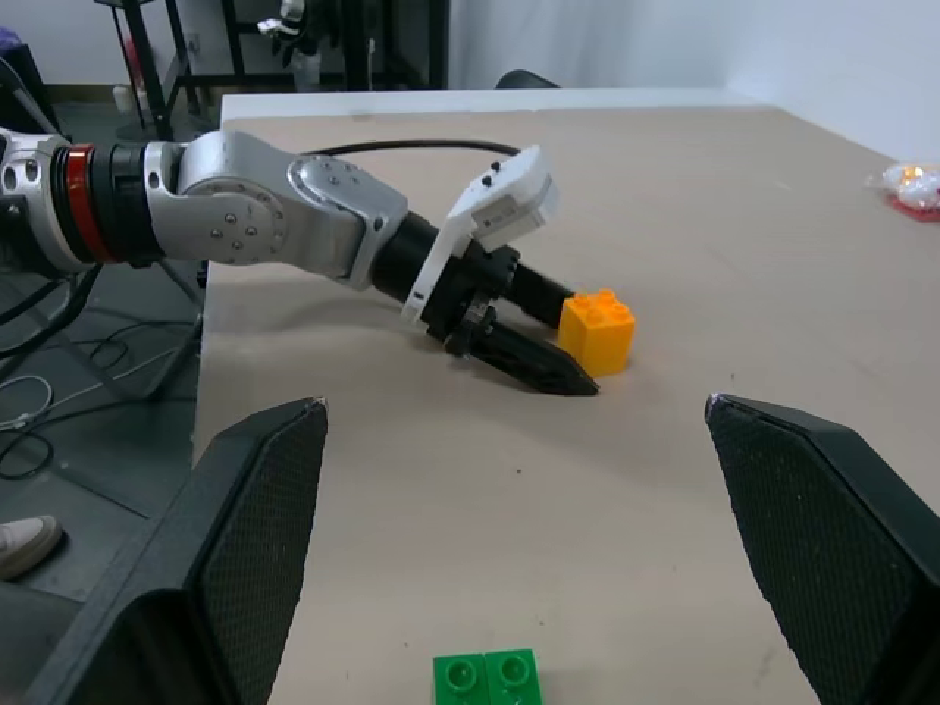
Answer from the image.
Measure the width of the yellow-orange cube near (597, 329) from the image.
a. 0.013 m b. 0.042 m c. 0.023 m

b

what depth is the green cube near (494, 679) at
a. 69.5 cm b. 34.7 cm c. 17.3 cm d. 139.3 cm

c

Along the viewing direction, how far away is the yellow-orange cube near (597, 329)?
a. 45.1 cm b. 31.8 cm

b

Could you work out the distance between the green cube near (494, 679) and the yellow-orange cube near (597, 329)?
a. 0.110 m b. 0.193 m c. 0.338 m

b

